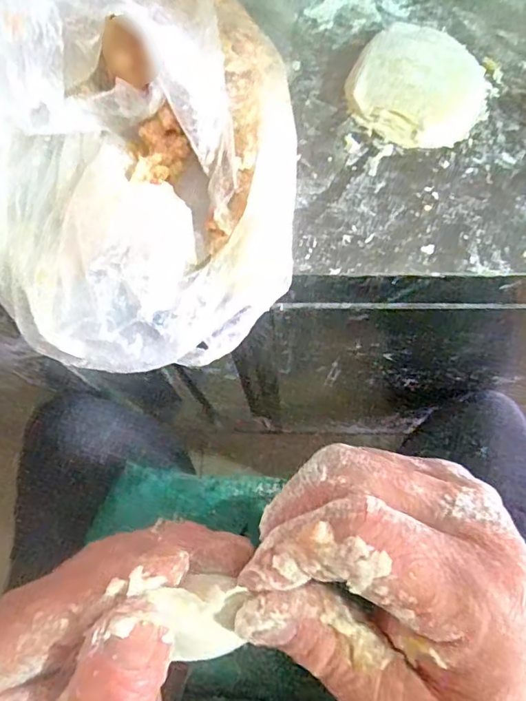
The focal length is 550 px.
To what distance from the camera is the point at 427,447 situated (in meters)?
0.56

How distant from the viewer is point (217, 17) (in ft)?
1.02

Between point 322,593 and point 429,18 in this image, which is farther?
point 429,18

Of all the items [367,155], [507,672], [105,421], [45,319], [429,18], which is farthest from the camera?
[105,421]

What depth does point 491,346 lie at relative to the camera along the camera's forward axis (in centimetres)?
55.4

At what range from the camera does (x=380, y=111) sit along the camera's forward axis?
0.35 meters

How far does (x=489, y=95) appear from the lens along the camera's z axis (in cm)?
35.5

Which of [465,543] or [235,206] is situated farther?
[235,206]

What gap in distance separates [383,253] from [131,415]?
35.8 centimetres

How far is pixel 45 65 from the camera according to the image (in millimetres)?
274

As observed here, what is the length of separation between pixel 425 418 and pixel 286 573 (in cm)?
45.2

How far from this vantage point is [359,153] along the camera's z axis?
13.63 inches

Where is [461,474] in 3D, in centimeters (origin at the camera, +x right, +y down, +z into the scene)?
(6.9, 4.3, 19.0)

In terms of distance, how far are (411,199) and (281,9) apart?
17.8 cm

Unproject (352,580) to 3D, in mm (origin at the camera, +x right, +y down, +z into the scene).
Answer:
(25, 63, 150)

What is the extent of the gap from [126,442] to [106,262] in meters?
0.32

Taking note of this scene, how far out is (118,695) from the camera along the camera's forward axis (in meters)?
0.15

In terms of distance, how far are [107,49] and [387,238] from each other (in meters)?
0.21

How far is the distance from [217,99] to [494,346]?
15.24 inches

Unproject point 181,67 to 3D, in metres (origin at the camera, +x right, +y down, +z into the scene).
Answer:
(-0.041, -0.143, 0.277)

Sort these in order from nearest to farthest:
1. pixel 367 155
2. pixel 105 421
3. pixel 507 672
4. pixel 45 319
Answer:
pixel 507 672 < pixel 45 319 < pixel 367 155 < pixel 105 421

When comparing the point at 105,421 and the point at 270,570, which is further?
the point at 105,421

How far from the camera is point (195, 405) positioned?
0.59 meters
